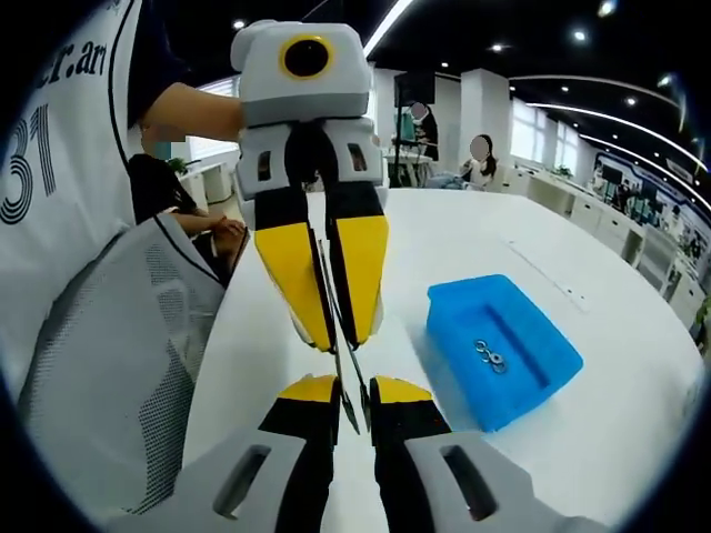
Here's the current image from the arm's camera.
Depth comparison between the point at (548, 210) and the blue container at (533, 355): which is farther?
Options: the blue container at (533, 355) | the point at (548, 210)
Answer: the point at (548, 210)
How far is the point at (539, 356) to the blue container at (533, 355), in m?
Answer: 0.008 metres
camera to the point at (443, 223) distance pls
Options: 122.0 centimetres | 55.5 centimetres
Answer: 55.5 centimetres
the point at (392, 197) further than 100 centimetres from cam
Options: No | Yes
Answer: No
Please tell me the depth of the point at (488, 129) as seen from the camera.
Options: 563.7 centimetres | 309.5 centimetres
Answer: 309.5 centimetres
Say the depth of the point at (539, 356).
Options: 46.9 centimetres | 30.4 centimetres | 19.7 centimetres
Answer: 19.7 centimetres
